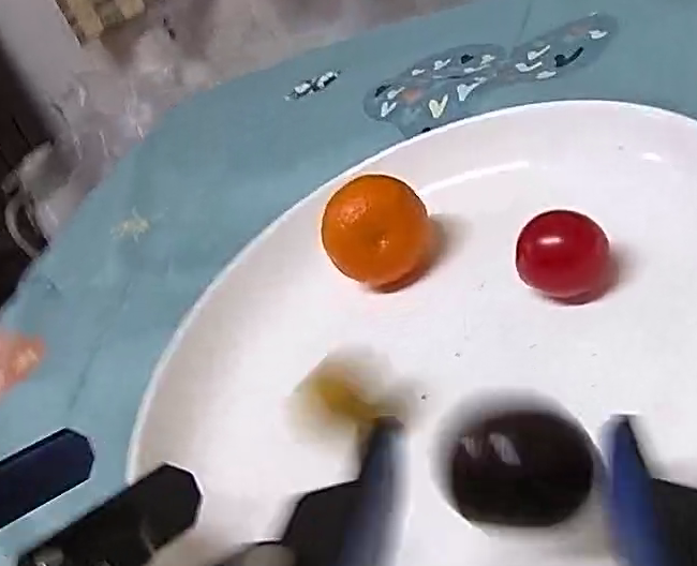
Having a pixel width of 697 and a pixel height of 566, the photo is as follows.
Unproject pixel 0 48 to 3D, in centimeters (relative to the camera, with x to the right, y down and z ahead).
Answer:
(-92.0, -56.6, 143.9)

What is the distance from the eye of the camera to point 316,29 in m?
1.115

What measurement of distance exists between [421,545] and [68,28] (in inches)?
58.09

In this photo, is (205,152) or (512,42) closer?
(512,42)

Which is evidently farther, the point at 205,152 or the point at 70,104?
the point at 70,104

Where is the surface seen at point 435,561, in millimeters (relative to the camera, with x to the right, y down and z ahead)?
(23, 83, 184)

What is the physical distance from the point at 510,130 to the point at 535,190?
0.034 m

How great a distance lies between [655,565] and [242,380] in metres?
0.235

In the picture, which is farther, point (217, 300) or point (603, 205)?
point (217, 300)

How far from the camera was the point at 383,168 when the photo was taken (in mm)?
317

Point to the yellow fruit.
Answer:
(338,395)

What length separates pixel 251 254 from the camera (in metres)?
0.320

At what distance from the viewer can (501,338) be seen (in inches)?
9.17

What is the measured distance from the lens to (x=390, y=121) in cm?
38.7

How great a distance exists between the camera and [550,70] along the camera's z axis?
350mm

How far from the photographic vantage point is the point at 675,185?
0.723ft

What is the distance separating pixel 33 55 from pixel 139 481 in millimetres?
1596

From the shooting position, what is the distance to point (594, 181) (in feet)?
0.827

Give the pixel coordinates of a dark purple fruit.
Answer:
[521, 466]

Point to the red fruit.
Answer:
[562, 256]
